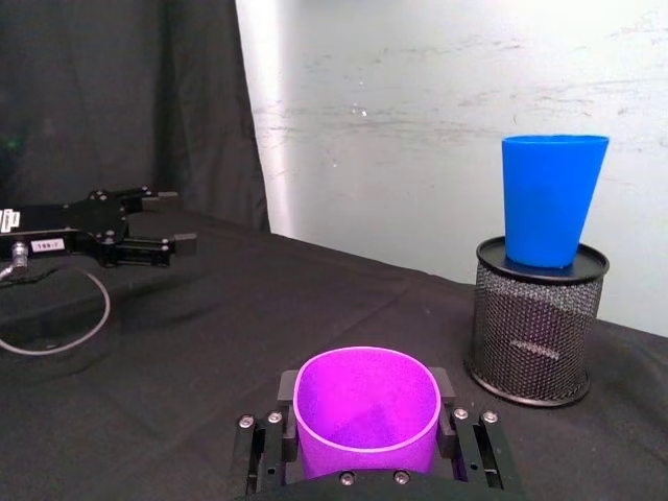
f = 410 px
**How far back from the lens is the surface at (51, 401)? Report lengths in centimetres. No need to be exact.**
30 cm

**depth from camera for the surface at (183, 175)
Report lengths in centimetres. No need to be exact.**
90 cm

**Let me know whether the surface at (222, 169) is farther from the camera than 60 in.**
No

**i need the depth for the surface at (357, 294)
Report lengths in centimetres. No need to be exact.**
46 cm

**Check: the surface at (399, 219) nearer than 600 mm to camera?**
No

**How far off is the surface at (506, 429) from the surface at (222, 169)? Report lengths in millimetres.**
830 mm

